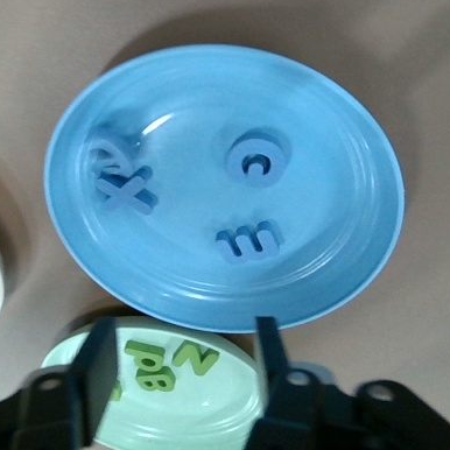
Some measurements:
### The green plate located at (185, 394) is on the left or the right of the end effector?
Left, as far as I can tell.

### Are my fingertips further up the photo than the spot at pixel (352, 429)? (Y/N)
Y.

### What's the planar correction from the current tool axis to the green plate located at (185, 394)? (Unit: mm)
In the gripper's own frame, pointing the fingers straight at the green plate located at (185, 394) calls for a shift of 13 mm to the left and 160 mm down.

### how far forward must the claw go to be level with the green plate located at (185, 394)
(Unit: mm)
About 211 mm, forward only.

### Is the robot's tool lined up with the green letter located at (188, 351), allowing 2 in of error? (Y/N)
N

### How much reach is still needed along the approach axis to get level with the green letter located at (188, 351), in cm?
It's 16.7 cm.

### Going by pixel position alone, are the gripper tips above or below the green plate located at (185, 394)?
The gripper tips appear above the green plate located at (185, 394) in the image.

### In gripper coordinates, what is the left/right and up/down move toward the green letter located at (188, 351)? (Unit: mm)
It's 9 mm to the left and 96 mm down in the gripper's frame.

